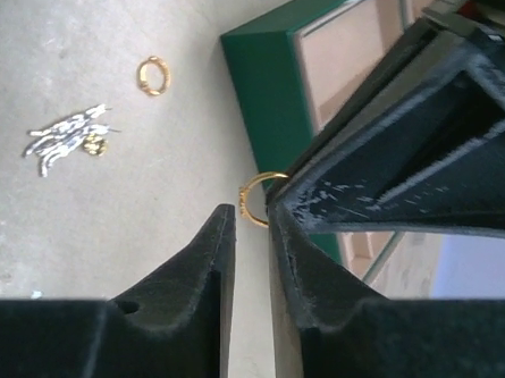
**Question:** What left-right shift would put the TCP in line with the green jewelry box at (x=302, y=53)? In inches, please.
**Answer:** Should be 1.2 inches to the right.

**Question:** how much further does the gripper need to advance to be level with the green jewelry box
In inches, please.
**Answer:** About 6.4 inches.

